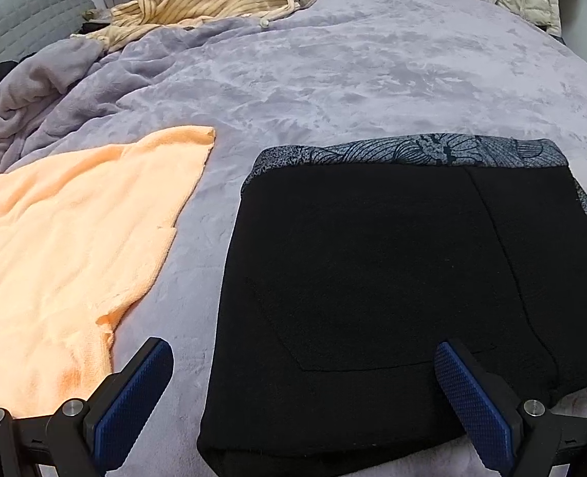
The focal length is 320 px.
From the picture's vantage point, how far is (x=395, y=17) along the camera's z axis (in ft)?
1.98

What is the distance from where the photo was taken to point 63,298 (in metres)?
0.21

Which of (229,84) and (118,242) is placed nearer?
(118,242)

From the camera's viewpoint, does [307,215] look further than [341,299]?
Yes

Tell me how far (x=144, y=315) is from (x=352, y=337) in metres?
0.15

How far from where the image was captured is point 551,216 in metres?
0.16

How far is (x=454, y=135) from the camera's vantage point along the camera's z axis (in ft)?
0.67

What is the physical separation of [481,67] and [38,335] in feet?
2.17

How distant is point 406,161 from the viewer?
197 mm

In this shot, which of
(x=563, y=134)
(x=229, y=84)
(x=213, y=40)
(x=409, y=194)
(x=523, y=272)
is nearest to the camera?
(x=523, y=272)

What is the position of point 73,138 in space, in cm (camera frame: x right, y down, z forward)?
(-35.8, -16.5, 40.8)

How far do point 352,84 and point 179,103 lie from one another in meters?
0.24

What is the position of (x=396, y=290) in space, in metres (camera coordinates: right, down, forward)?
(0.050, 0.025, 0.148)

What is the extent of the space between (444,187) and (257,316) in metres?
0.14

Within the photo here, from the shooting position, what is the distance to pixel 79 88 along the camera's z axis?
436 mm

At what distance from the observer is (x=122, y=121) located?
0.42 meters

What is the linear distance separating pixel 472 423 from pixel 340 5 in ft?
3.24

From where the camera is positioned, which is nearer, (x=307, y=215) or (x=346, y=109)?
(x=307, y=215)

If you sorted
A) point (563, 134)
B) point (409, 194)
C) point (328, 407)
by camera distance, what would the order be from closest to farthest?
point (328, 407)
point (409, 194)
point (563, 134)

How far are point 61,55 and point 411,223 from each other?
684 mm

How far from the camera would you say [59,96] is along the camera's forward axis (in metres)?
0.46

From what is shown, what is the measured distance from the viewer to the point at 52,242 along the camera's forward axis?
0.842 ft

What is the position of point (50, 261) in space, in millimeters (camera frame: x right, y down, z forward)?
(-235, 20, 241)
